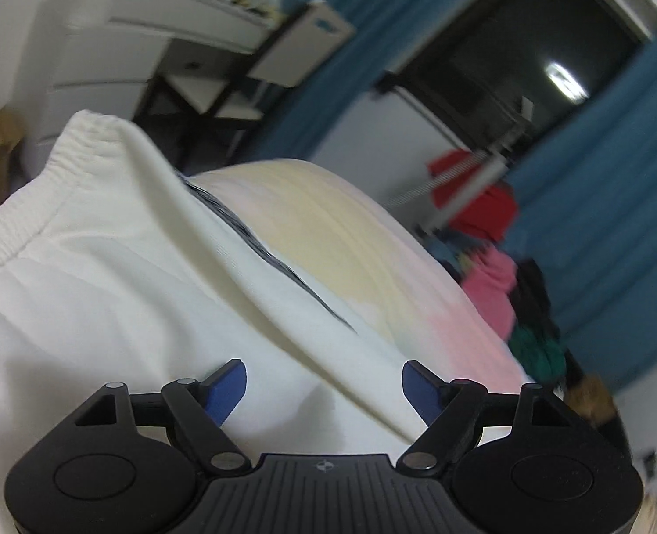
From the camera, how far is pixel [448, 319]?
The depth is 47.3 cm.
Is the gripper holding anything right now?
No, its jaws are open and nothing is gripped between them.
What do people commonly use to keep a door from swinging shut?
A doorstop
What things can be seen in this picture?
White garment, pastel bedding, chair, white drawers, blue curtains, window, pile of coloured fabric, gripper
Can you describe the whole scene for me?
A tilted view of a room shows a white garment with a gathered edge and a dark cord, lying in front of pastel yellow and pink bedding. Behind it are a chair by white drawers, blue curtains around a dark window, and a heap of colourful cloth. A black gripper with blue pads is at the bottom.
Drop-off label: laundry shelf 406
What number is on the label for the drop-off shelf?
The label gives shelf number 406.
